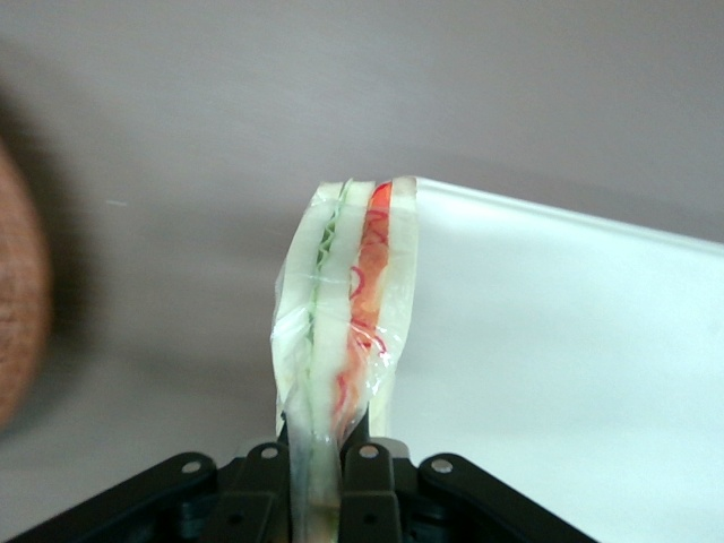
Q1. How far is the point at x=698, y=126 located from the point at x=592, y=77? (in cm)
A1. 7.6

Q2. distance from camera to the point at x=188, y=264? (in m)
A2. 0.284

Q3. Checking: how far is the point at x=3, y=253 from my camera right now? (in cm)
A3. 22.6

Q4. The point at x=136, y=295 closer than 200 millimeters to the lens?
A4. no

